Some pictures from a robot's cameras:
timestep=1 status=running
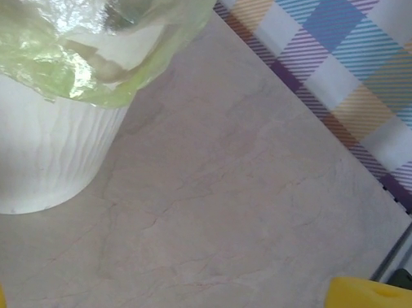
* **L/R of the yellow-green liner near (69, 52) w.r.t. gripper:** left
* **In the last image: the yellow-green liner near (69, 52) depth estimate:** 5.8 in
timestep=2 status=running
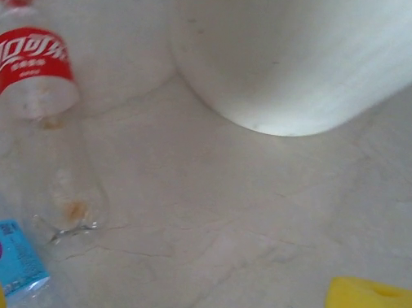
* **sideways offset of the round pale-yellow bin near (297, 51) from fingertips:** right 3.0 in
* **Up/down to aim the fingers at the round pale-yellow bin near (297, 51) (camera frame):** up
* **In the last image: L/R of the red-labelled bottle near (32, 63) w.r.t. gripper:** left
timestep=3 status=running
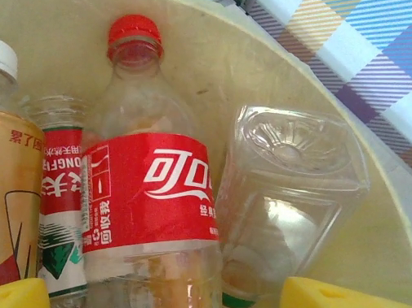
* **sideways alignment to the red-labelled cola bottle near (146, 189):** left 0.3 in
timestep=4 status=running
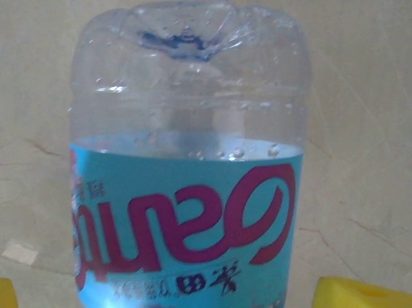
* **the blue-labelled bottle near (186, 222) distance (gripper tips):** 1.3 in
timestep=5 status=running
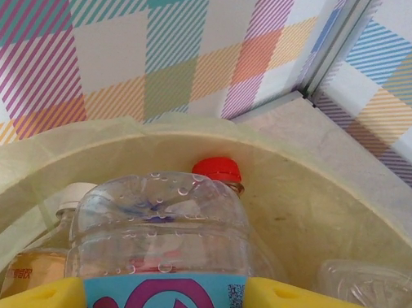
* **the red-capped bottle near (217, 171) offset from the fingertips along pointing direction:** 3.9 in
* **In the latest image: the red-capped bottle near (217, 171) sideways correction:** right 1.2 in
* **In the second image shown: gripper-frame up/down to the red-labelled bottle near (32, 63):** up 1.7 in
